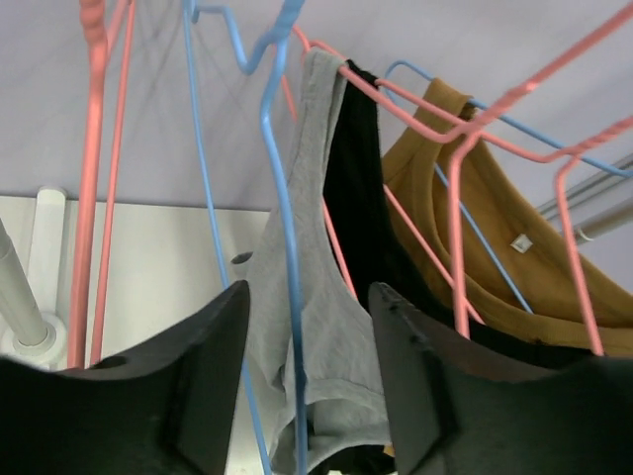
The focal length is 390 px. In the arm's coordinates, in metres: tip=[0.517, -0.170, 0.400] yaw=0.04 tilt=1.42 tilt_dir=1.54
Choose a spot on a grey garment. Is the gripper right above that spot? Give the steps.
Grey garment: pixel (343, 391)
Where the gripper would land: (174, 409)
Error right in the picture ≈ 0.079 m
Error up in the picture ≈ -0.012 m (measured parallel to the ground, though from here the point appears above the landing spot)
Picture right, in the arm's axes = (cos(yaw), sin(yaw)) = (cos(0.04), sin(0.04)) = (0.999, 0.040)
Picture up, in the arm's axes = (-sin(yaw), cos(yaw)) = (-0.040, 0.999)
Move = error right × picture right + error up × picture up = 0.079 × (0.999, 0.040) + (-0.012) × (-0.040, 0.999) = (0.079, -0.009) m
New position = tip + move = (0.517, -0.170) + (0.079, -0.009) = (0.596, -0.179) m
Length of the move = √(0.079² + (-0.009)²) = 0.080 m
Lined up (within 0.02 m)? 0.080 ≥ 0.02, so no
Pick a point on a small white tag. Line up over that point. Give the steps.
Small white tag: pixel (521, 242)
Where the gripper would land: (174, 409)
Error right in the picture ≈ 0.223 m
Error up in the picture ≈ 0.111 m
Picture right, in the arm's axes = (cos(yaw), sin(yaw)) = (cos(0.04), sin(0.04)) = (0.999, 0.040)
Picture up, in the arm's axes = (-sin(yaw), cos(yaw)) = (-0.040, 0.999)
Move = error right × picture right + error up × picture up = 0.223 × (0.999, 0.040) + 0.111 × (-0.040, 0.999) = (0.218, 0.120) m
New position = tip + move = (0.517, -0.170) + (0.218, 0.120) = (0.735, -0.050) m
Length of the move = √(0.218² + 0.120²) = 0.249 m
Lined up before moving (within 0.02 m)? 0.249 ≥ 0.02, so no
